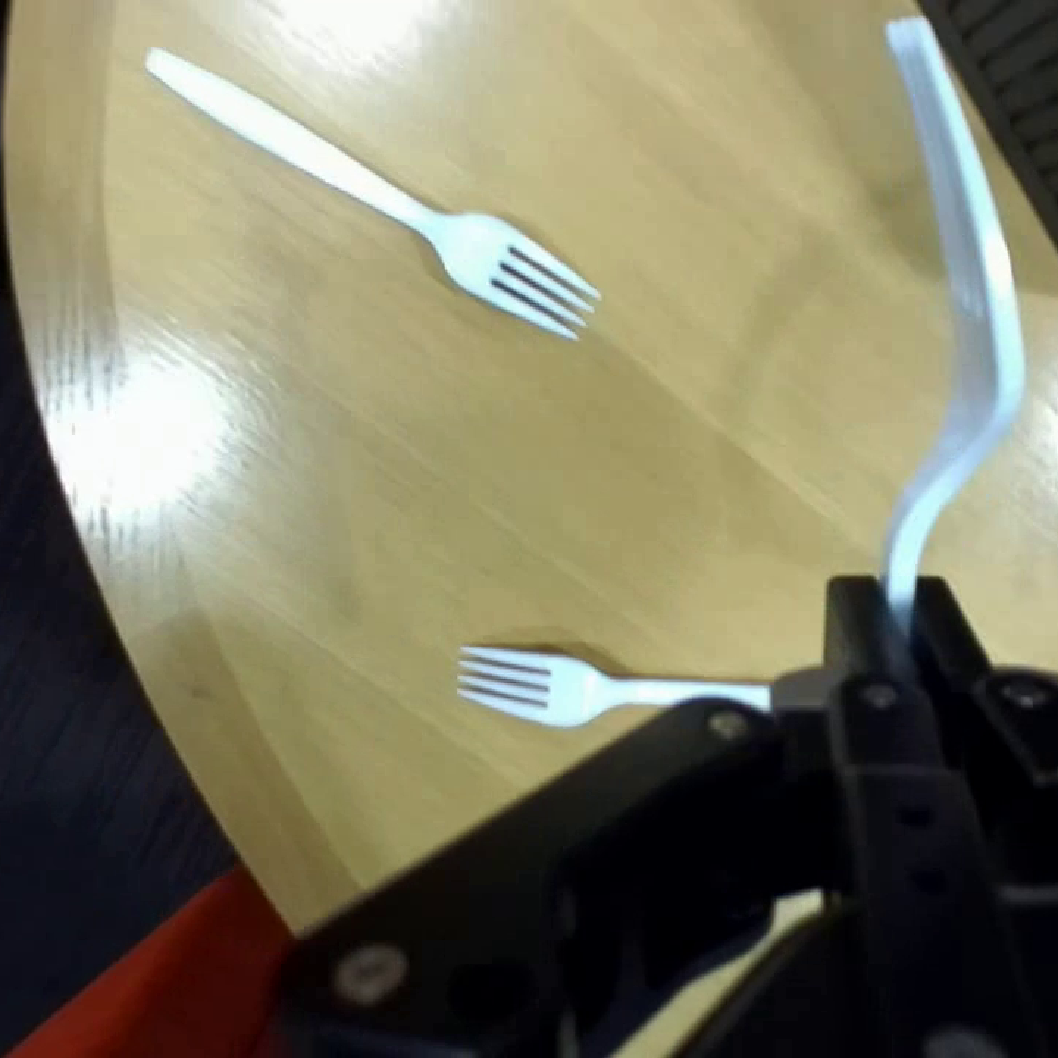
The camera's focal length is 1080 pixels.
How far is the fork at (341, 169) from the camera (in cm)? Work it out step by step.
Actual span ≈ 16.2 cm
Endpoints: (149, 54), (586, 316)
Apparent span = √((586 − 149)² + (316 − 54)²) = 510 px
Depth = focal length × actual span / apparent span = 1080 × 16.2 / 510 = 34.3 cm
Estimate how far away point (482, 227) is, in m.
0.356
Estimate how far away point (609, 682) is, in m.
0.394
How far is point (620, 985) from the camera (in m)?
0.106
